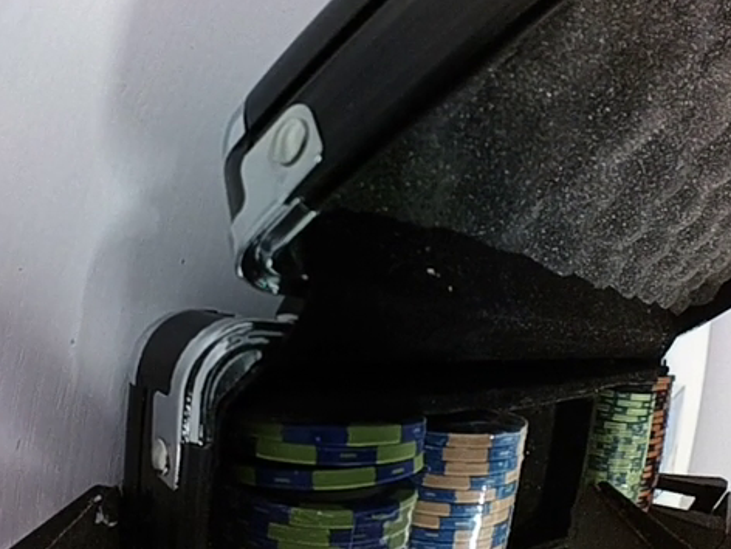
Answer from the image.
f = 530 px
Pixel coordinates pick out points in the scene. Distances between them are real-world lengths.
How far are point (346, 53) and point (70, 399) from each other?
8.1 centimeters

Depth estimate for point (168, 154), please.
10.4 centimeters

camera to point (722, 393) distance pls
63.8 centimeters

